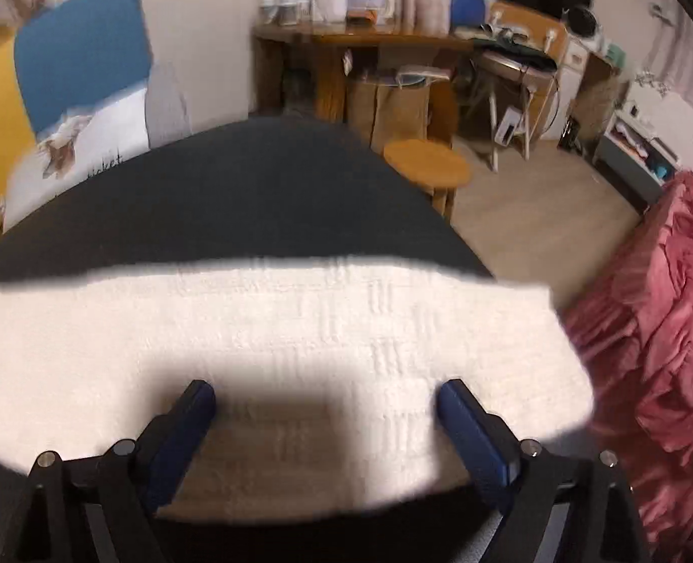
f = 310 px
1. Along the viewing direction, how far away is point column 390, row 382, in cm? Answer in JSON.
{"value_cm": 12.0}
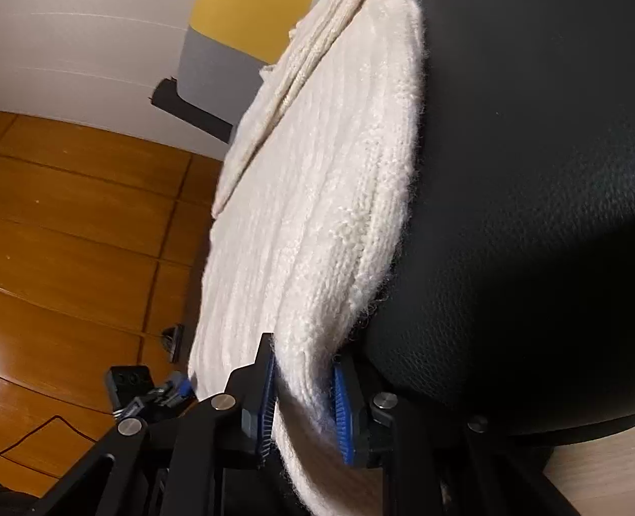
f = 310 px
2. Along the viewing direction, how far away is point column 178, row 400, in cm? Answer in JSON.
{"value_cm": 35.2}
